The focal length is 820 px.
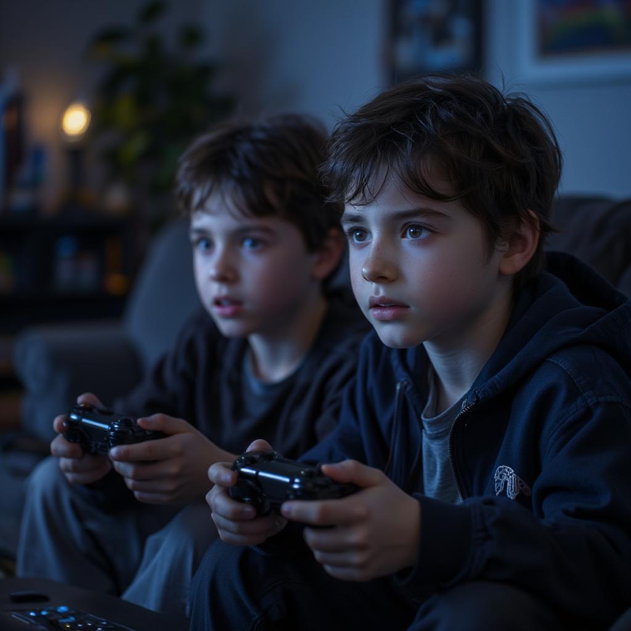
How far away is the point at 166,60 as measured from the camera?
342cm

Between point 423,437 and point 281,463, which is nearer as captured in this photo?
point 281,463

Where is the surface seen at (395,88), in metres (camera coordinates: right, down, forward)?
(0.09, -0.26, 0.94)

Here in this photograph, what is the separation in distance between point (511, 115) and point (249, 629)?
23.6 inches

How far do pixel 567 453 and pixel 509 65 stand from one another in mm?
2231

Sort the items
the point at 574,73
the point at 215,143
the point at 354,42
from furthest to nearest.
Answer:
the point at 354,42 → the point at 574,73 → the point at 215,143

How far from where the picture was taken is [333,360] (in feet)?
4.02

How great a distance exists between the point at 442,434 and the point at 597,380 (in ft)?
0.72

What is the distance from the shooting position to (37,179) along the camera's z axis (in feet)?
10.7

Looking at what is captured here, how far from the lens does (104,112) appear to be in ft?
10.9

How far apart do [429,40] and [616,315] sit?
2299 mm

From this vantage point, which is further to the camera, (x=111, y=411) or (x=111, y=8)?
(x=111, y=8)

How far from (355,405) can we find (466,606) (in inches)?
17.3

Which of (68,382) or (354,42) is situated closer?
(68,382)

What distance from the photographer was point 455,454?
882 mm

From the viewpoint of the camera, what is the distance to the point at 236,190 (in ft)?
4.03

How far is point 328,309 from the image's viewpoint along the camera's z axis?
4.43 ft

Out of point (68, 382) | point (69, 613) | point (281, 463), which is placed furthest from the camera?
point (68, 382)

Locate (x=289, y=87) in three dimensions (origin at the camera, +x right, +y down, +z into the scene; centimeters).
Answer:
(-11, -97, 349)

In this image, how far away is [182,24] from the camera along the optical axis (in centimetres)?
383

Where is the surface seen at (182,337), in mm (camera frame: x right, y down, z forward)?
(-237, 40, 1462)

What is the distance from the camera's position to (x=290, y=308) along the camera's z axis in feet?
4.20

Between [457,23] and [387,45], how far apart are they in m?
0.30
